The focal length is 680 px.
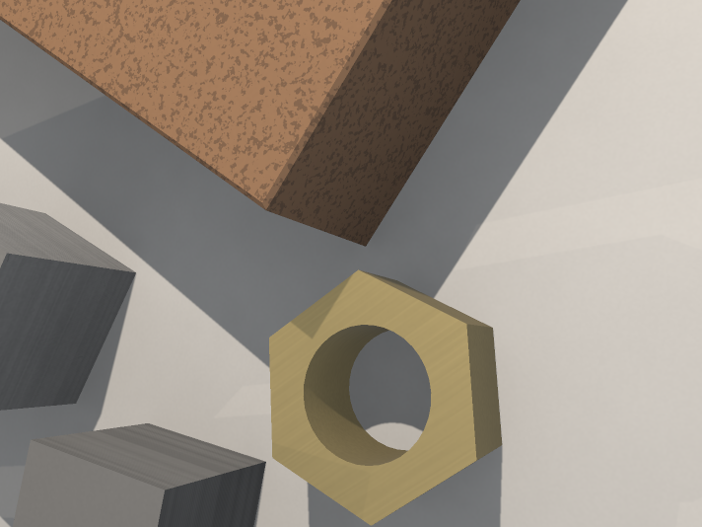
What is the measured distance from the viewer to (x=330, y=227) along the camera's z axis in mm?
127

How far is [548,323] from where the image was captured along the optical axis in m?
0.128

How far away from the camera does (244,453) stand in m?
0.151

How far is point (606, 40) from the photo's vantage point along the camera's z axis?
0.129m

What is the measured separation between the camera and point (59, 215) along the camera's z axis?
0.184m

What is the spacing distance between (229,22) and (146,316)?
82 millimetres

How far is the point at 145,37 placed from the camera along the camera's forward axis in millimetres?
121

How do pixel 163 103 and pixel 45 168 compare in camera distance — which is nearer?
pixel 163 103

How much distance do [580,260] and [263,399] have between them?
0.242ft

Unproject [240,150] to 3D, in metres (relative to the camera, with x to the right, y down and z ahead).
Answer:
(-0.018, -0.018, 0.110)

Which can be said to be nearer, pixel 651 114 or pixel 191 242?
pixel 651 114

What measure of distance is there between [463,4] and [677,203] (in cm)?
5.2

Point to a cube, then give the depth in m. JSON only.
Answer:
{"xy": [49, 308], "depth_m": 0.152}

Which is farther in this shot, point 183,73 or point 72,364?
point 72,364

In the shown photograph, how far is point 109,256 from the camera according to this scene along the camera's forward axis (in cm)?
17.4

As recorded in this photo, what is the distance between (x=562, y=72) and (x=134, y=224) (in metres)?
0.108

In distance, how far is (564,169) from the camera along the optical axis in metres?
0.130

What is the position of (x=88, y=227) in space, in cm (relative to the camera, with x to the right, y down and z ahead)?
(-7.0, -1.0, 17.9)

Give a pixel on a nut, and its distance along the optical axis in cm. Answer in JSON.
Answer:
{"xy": [329, 418], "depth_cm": 13.1}
